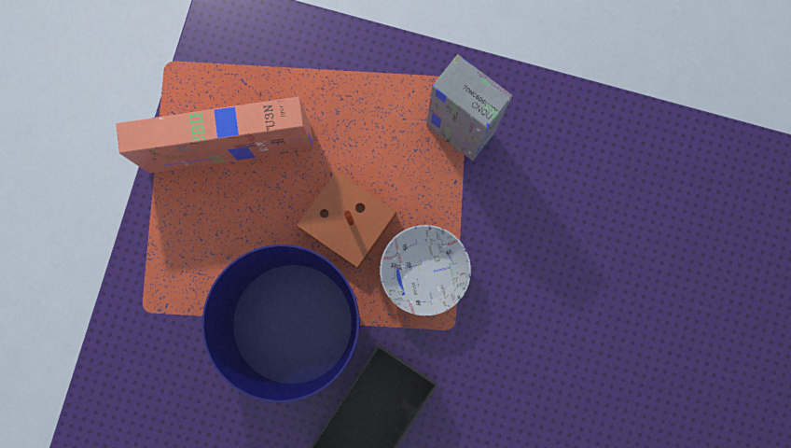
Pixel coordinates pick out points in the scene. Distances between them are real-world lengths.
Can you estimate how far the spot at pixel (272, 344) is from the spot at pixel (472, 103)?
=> About 31 centimetres.
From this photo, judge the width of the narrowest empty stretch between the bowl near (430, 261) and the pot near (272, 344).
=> About 3 centimetres.
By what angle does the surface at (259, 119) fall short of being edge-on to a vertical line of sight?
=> About 90 degrees.
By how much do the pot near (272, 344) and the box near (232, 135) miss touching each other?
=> About 10 centimetres.
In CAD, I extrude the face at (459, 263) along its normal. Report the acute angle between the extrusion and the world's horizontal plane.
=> About 32 degrees.
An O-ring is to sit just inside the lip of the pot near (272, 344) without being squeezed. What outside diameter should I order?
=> About 13 centimetres.
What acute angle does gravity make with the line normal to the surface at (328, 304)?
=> About 0 degrees.
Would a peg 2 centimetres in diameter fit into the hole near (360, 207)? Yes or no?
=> No.
